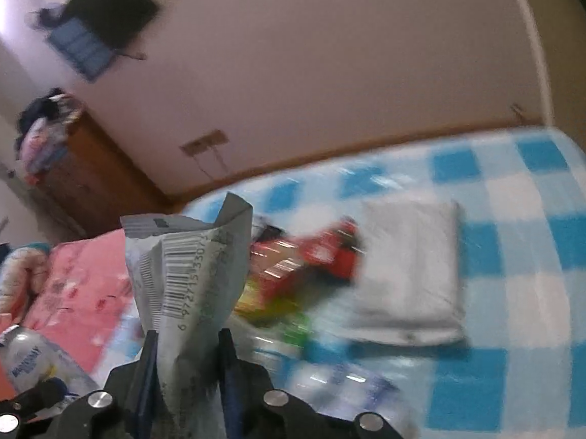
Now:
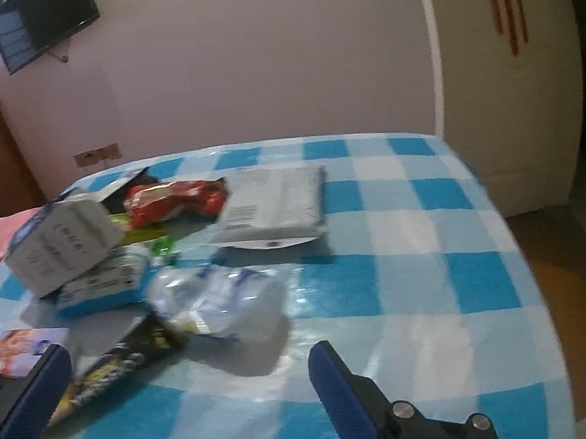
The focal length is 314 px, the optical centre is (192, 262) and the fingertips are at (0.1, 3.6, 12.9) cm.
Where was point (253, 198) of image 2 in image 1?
[387, 266]
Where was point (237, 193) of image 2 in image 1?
[368, 254]
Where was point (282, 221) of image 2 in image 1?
[419, 305]
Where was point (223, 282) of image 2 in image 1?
[360, 391]
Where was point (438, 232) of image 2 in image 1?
[571, 309]
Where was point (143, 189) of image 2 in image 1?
[270, 251]
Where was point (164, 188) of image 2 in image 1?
[291, 249]
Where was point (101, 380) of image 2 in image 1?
out of view
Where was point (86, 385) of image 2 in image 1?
out of view
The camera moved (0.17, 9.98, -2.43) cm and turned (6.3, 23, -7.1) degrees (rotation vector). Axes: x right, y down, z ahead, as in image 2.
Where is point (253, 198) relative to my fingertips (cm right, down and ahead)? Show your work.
Match in image 1: (387, 266)
Lens distortion: large, but it mostly cancels out here
Corrected for the turn = (387, 266) rotated by (-6.3, -23, 7.1) degrees = (238, 312)
Disparity in y = 312 - 198 = 114 px
Pixels from centre = 312 - 262 = 50 px
Depth = (focal length · move down - pixels from centre · move ahead) / disparity = (314 · 9.98 - 50 · (-2.43)) / 114 = (3133.72 - (-121.5)) / 114 = 3255.22 / 114 = 28.6 cm
Right of the camera ≈ 5.7 cm
Down from the camera ≈ -6.0 cm
From the fingertips = (right, down, depth) - fingertips = (5.7, -6.0, 28.6) - (0.1, 3.6, 12.9) = (5.6, -9.6, 15.7) cm
Between the fingers? no
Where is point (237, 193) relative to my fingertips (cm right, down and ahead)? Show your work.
Match in image 1: (368, 254)
Lens distortion: large, but it mostly cancels out here
Corrected for the turn = (368, 254) rotated by (-6.3, -23, 7.1) degrees = (225, 300)
Disparity in y = 300 - 193 = 107 px
Pixels from centre = 300 - 262 = 38 px
Depth = (focal length · move down - pixels from centre · move ahead) / disparity = (314 · 9.98 - 38 · (-2.43)) / 107 = (3133.72 - (-92.34)) / 107 = 3226.06 / 107 = 30.2 cm
Right of the camera ≈ 4.4 cm
Down from the camera ≈ -6.8 cm
From the fingertips = (right, down, depth) - fingertips = (4.4, -6.8, 30.2) - (0.1, 3.6, 12.9) = (4.3, -10.4, 17.3) cm
Between the fingers? no
